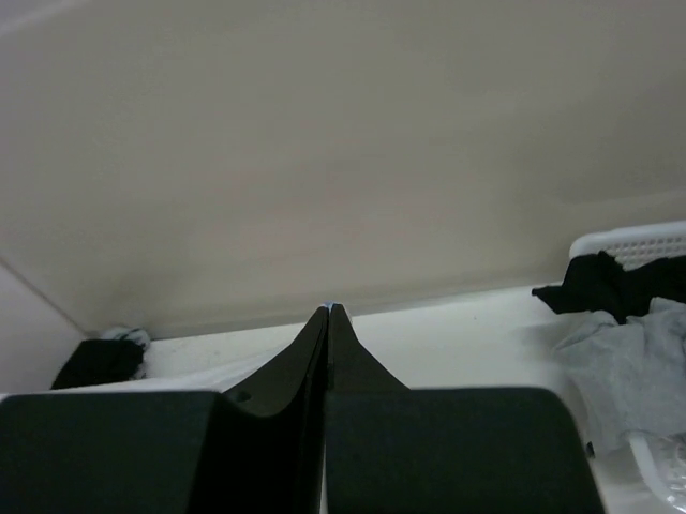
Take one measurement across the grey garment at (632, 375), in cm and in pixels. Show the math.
Physical size ≈ 11.0 cm
Edges: (619, 325), (648, 433)
Size in the image = sqrt((648 - 619)^2 + (433 - 325)^2) = 112 px
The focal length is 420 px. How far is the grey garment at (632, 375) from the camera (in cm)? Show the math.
Depth = focal length * physical size / size in the image = 420 * 11.0 / 112 = 41.2 cm
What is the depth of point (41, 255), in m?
0.747
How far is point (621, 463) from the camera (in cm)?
46.2
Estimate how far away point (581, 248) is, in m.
0.550
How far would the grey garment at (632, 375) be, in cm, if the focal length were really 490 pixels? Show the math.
Depth = focal length * physical size / size in the image = 490 * 11.0 / 112 = 48.1 cm
